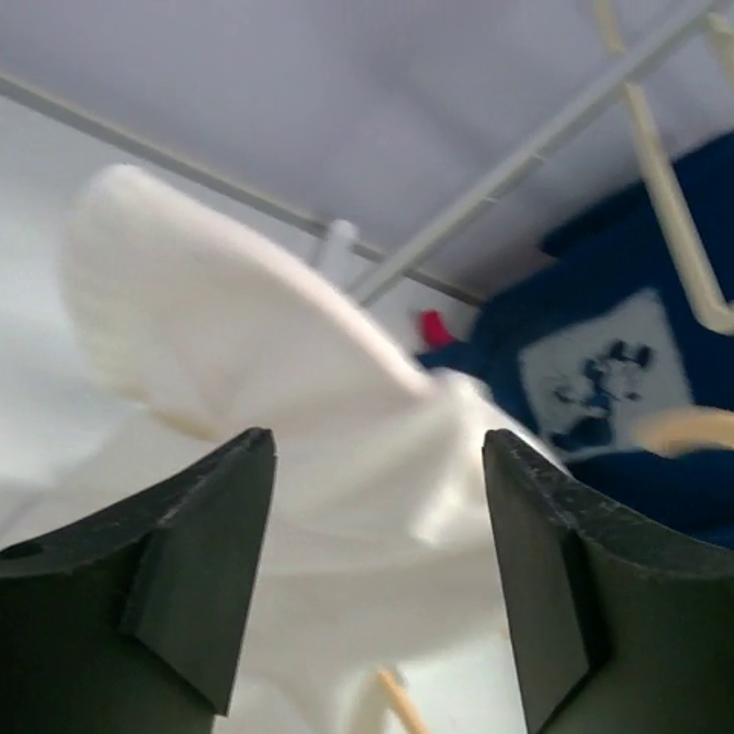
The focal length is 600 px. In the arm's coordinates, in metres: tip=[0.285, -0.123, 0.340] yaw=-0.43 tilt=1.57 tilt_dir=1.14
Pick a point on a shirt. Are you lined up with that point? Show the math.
Shirt: at (291, 383)
Spot straight below the gripper: (57, 679)
Offset right in the image ≈ 0.003 m
Offset up in the image ≈ 0.060 m
Image right, in the arm's axes = (cos(yaw), sin(yaw)) = (cos(-0.43), sin(-0.43)) = (0.909, -0.417)
Image up, in the arm's axes = (-sin(yaw), cos(yaw)) = (0.417, 0.909)
Move = offset right × image right + offset up × image up = 0.003 × (0.909, -0.417) + 0.060 × (0.417, 0.909) = (0.028, 0.053) m
Goal = tip + move = (0.285, -0.123) + (0.028, 0.053) = (0.313, -0.070) m
Length of the move = √(0.028² + 0.053²) = 0.060 m
Lined up (within 0.02 m)? 0.060 ≥ 0.02, so no
